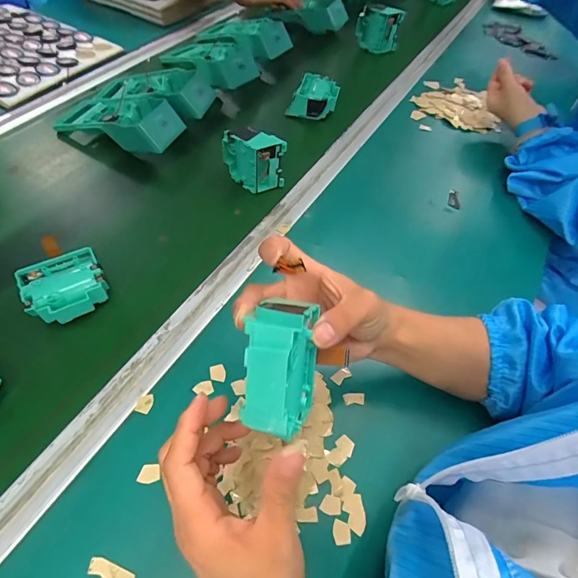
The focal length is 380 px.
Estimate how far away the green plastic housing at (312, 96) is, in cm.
63.7
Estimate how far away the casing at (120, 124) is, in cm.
56.3
